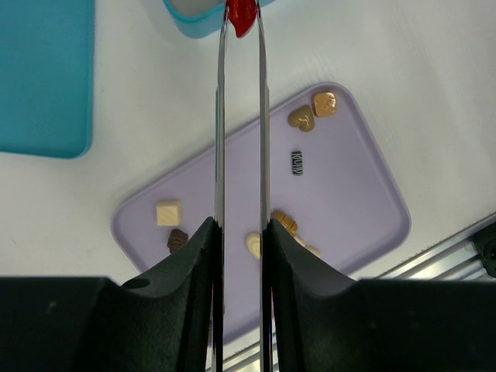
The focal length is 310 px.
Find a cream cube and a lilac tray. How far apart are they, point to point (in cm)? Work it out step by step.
Cream cube: at (169, 211), depth ≈ 33.3 cm
Lilac tray: at (345, 203), depth ≈ 36.2 cm
Difference across the image ≈ 20.2 cm
Depth difference = 36.2 - 33.3 = 2.9 cm
Straight-line distance = √(difference across the image² + depth difference²) = √(20.2² + 2.9²) = 20.4 cm
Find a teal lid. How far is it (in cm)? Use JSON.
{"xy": [47, 34], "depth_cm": 30.0}
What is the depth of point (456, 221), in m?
0.380
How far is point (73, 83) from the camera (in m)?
0.311
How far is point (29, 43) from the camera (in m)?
0.300
